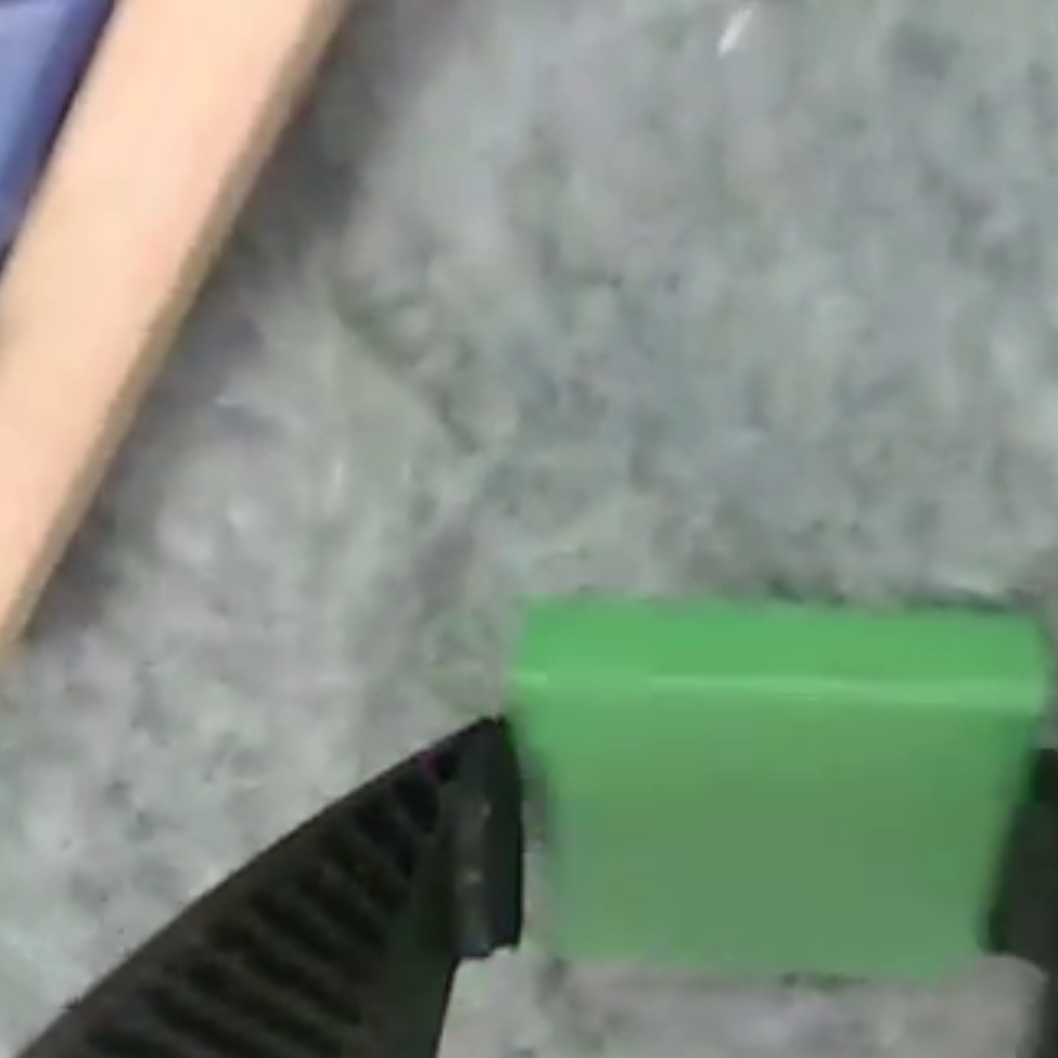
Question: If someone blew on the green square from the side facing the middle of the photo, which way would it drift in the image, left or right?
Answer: right

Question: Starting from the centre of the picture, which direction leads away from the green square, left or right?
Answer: left

